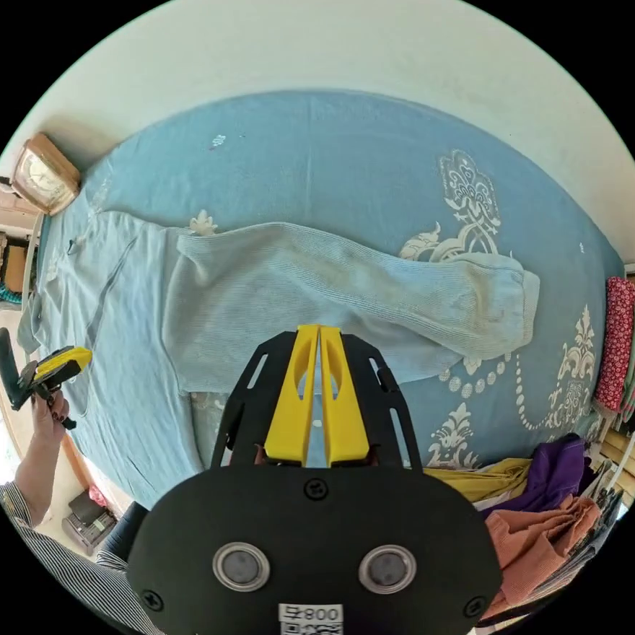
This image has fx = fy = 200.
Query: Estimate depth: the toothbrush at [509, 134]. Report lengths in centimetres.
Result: no toothbrush visible
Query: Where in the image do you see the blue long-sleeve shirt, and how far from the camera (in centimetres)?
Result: [185, 306], 22.6 centimeters
